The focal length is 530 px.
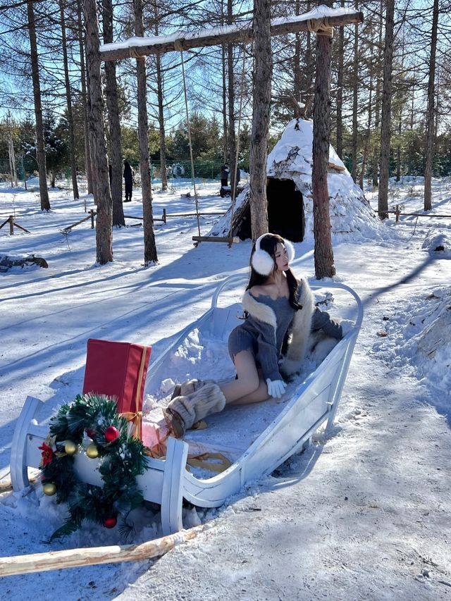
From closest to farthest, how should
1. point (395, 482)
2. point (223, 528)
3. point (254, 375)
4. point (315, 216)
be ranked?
point (223, 528), point (395, 482), point (254, 375), point (315, 216)

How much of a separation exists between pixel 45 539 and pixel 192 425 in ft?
3.93

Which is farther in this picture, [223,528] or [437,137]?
[437,137]

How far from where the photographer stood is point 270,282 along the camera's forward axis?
3793mm

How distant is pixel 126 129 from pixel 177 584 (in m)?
36.1

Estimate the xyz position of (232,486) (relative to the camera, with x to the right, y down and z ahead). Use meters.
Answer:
(0.04, 0.95, 2.71)

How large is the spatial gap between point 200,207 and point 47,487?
19.6 m

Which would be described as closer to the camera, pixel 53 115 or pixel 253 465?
pixel 253 465

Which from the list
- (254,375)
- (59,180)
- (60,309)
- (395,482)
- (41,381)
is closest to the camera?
(395,482)

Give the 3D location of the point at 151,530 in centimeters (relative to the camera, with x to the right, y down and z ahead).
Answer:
(-35, 109, 251)

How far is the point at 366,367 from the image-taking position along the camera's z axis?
5.03 m

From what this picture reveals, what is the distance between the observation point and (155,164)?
3778cm

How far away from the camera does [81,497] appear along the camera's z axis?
2451mm

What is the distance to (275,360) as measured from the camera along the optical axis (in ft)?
12.0

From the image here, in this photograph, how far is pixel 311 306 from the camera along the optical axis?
3930mm

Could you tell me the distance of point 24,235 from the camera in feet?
46.6

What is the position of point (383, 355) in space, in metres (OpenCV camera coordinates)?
(1.57, 0.55, 5.25)

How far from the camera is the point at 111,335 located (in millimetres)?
5598

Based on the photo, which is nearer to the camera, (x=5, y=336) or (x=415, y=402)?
(x=415, y=402)

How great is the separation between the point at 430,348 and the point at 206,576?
3.39 metres

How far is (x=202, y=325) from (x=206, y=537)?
2.57 meters

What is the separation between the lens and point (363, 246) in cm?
1270

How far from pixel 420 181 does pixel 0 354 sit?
34148mm
